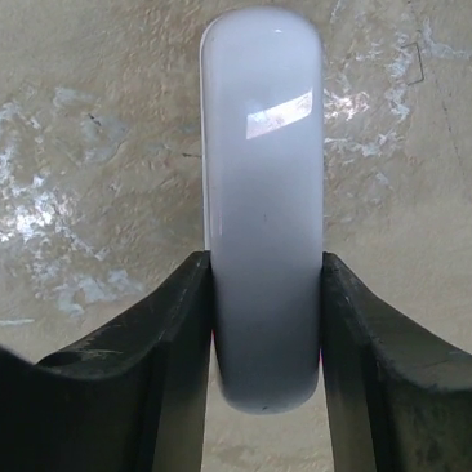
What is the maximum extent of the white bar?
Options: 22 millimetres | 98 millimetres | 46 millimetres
98 millimetres
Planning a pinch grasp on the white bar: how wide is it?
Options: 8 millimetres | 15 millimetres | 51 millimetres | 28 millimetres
28 millimetres
